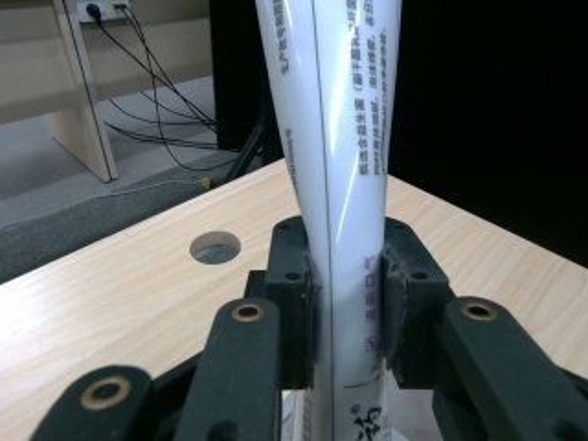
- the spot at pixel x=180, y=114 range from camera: 79.9 inches
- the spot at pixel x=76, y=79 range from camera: 53.2 inches
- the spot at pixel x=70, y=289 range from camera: 13.6 inches
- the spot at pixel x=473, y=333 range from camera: 2.4 inches
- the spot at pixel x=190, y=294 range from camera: 13.7 inches
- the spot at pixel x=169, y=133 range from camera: 75.7 inches
